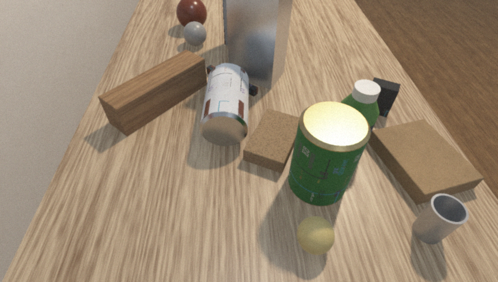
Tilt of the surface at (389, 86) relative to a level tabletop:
1 deg
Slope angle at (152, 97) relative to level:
90 deg
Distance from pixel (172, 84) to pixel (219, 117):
126 mm
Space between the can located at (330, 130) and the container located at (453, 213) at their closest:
81 mm
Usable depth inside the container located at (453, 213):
47 mm
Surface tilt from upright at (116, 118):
1 deg
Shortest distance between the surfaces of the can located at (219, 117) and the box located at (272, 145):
6 mm
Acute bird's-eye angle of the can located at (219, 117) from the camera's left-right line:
89 deg
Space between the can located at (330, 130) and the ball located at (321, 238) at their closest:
26 mm
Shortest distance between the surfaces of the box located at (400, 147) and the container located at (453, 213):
17 mm
